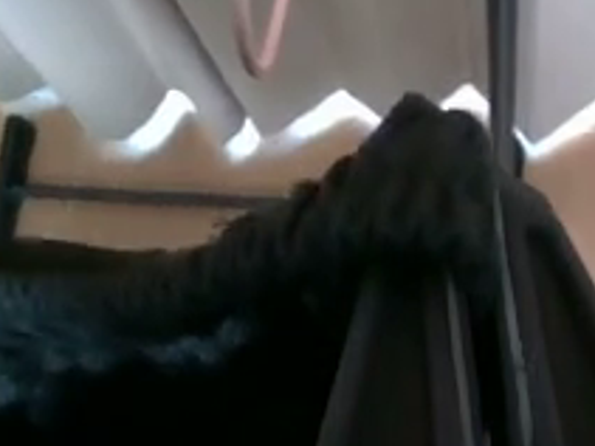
Prompt: quick q: point (43, 60) farther from cam than point (111, 182)?
Options: Yes | No
Response: No

Prompt: Looking at this photo, what's the depth of point (9, 128)?
Options: 1.5 metres | 0.8 metres | 3.0 metres
Response: 1.5 metres

Prompt: Which sits further from the lens, point (382, 63) or point (215, 162)?
Options: point (382, 63) | point (215, 162)
Response: point (215, 162)

